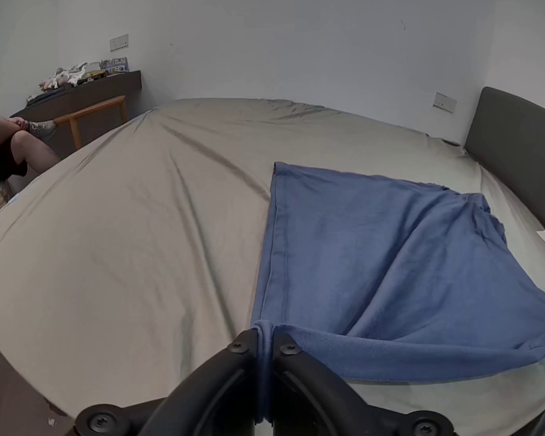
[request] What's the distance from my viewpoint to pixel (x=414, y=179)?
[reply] 22.5 inches
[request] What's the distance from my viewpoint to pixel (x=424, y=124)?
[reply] 46.7 inches
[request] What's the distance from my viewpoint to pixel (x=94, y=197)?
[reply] 15.3 inches
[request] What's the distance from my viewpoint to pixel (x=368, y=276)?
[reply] 10.7 inches
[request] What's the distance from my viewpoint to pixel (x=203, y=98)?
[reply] 50.6 inches
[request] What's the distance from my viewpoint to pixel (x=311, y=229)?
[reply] 13.2 inches
